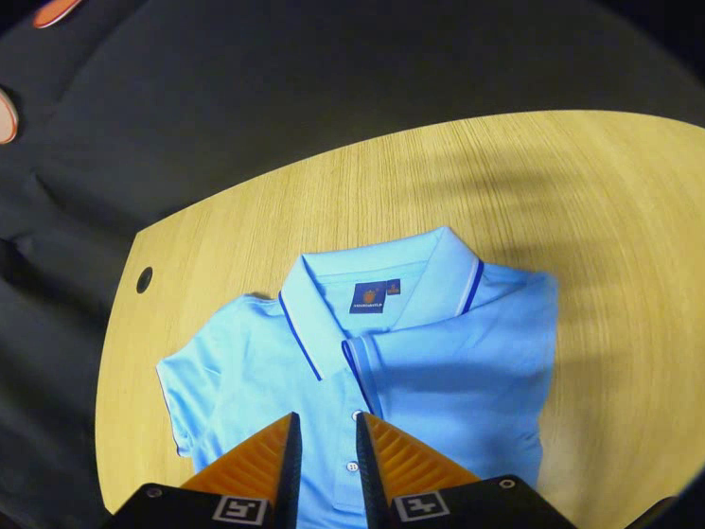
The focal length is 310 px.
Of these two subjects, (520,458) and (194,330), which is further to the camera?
(194,330)

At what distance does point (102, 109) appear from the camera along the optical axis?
20.2cm

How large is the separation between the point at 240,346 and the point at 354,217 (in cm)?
18.2

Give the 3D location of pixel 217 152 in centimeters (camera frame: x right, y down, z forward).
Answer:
(-16.3, -16.2, 32.9)

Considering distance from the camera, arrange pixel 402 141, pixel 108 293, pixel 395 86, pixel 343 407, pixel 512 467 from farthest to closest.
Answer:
pixel 108 293, pixel 402 141, pixel 395 86, pixel 343 407, pixel 512 467

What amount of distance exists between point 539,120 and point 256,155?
1.111ft

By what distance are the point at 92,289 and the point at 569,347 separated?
2.568 feet

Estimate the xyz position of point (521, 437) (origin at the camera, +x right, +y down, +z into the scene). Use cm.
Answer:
(11.3, 11.9, 14.1)

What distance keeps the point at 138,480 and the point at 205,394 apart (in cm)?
27.7

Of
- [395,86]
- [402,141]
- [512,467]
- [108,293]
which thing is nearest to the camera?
[512,467]

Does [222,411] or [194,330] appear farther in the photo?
[194,330]

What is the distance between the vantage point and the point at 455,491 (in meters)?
0.061

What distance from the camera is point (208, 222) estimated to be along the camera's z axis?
0.408 m

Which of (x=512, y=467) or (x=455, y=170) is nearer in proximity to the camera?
(x=512, y=467)

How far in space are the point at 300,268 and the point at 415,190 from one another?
0.138 m

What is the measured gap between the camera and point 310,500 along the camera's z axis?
0.178m

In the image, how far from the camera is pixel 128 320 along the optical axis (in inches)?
16.34

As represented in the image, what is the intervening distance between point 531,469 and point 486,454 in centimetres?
3.7

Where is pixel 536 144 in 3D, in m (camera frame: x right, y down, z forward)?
(0.185, -0.138, 0.241)

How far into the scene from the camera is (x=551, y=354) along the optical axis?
16.5cm

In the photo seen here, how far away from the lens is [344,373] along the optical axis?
224 mm

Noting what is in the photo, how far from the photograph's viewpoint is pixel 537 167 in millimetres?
231

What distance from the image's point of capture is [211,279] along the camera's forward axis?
350mm
